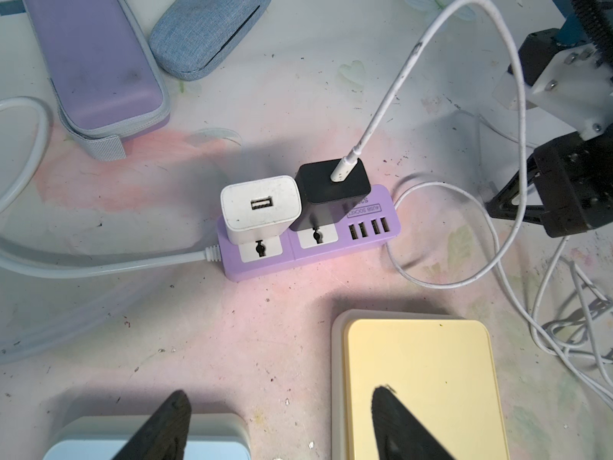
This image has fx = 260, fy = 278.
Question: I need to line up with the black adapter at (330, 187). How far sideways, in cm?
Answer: 3.3 right

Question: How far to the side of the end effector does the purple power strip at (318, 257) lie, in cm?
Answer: 3.2 right

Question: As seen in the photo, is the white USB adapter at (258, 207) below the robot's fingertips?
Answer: no

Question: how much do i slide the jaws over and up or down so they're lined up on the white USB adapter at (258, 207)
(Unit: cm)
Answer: 1.2 left, then 3.9 up

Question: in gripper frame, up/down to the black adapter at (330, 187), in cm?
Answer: 4.4 up

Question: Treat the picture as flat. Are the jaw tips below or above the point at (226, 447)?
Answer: above

